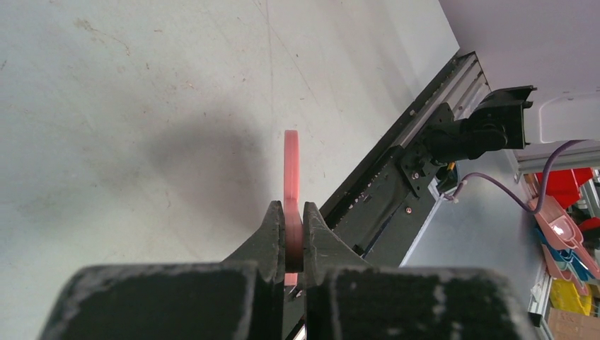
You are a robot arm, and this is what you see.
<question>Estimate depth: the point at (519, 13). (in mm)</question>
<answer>Close to 582 mm.</answer>
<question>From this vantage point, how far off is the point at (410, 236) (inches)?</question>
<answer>I'd say 17.4 in.</answer>
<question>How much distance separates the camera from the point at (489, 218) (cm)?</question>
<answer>Approximately 60.1 cm.</answer>
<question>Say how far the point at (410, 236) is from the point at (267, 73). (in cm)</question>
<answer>Around 30.3 cm, point to point.</answer>
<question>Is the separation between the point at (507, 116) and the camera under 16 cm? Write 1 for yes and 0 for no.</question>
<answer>0</answer>
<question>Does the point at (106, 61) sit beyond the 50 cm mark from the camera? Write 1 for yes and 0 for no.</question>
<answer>0</answer>
